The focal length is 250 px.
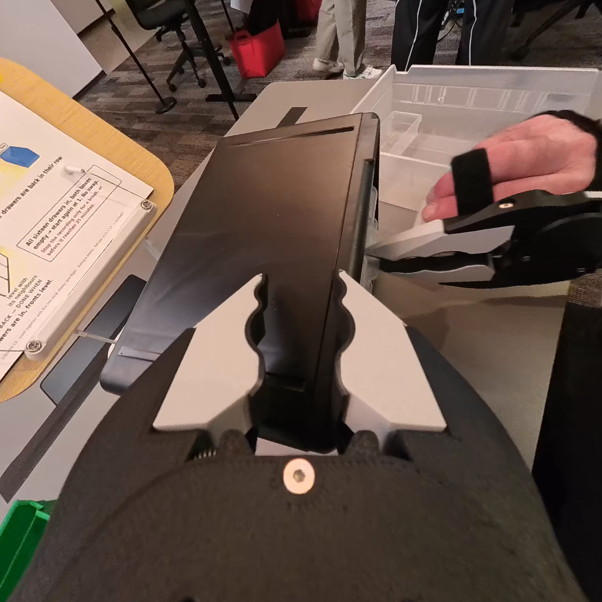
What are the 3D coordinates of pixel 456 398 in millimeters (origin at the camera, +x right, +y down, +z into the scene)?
(42, 26, 68)

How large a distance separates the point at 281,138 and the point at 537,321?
0.358 meters

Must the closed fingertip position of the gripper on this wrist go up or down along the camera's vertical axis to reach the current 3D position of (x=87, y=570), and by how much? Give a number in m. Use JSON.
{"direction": "down", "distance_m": 0.057}

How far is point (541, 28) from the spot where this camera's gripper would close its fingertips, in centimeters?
244.7

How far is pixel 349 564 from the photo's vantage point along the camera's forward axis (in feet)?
0.128

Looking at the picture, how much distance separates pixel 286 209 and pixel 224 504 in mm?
178

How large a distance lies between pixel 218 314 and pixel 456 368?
31.2 cm

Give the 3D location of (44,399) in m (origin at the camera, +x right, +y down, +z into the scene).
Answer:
(-0.451, 0.173, 0.444)

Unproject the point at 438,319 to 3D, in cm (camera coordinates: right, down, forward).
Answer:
(18.3, 2.5, 33.6)

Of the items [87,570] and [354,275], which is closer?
[87,570]

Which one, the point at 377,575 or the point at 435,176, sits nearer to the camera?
the point at 377,575

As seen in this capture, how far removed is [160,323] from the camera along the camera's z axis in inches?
6.85

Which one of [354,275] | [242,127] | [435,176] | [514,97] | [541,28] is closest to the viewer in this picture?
[354,275]

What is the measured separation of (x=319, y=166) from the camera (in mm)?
201

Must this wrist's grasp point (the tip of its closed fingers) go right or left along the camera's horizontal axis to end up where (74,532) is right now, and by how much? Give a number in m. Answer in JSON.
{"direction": "left", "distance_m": 0.041}

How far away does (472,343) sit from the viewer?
313 mm

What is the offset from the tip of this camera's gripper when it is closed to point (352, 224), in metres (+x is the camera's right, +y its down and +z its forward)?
(0.034, -0.036, 0.016)

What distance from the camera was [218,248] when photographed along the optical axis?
0.625ft

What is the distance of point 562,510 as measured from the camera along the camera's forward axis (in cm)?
23.7

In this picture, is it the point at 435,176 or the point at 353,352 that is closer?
the point at 353,352

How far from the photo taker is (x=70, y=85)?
3203 mm

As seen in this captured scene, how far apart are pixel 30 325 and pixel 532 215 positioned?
0.441 meters

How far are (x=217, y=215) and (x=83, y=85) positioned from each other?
501.5 centimetres

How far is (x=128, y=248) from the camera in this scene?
1.017ft

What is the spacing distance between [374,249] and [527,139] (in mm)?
120

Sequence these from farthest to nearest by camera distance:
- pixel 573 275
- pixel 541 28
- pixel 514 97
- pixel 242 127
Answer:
pixel 541 28, pixel 242 127, pixel 514 97, pixel 573 275

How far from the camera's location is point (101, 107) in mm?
3010
